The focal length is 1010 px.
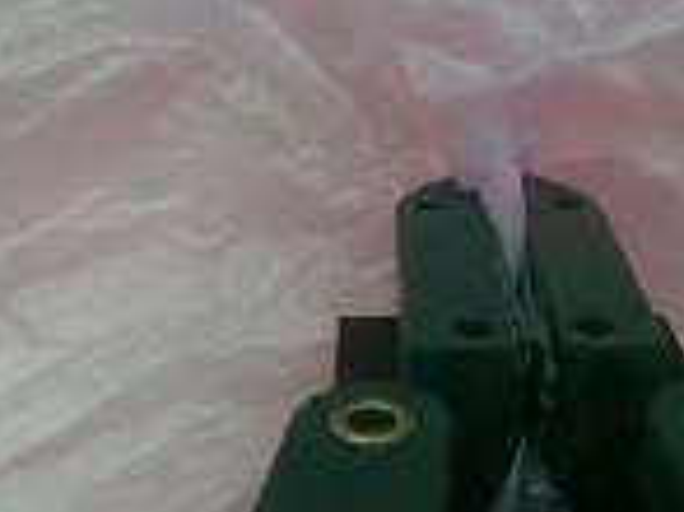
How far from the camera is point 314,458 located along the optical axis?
0.232 feet

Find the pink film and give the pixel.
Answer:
(486,146)

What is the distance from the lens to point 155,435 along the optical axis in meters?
0.114

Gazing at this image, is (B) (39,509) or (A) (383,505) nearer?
(A) (383,505)

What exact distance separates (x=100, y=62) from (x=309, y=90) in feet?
0.107

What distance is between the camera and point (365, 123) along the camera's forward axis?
0.138 m

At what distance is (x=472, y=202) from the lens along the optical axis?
0.361 ft

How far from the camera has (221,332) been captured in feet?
0.403

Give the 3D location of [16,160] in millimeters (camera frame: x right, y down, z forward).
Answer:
(-45, -13, 141)

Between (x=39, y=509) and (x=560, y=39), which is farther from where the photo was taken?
(x=560, y=39)

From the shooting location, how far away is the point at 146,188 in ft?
0.450

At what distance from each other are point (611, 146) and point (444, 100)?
0.90 inches

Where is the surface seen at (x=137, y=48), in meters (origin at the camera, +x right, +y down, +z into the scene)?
(-0.030, -0.031, 0.152)

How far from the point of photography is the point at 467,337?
3.38 inches

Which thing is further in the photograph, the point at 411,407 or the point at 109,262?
the point at 109,262

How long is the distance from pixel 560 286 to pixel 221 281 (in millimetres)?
51

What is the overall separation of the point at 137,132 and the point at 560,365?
0.081 m

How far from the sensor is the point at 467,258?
0.313 feet
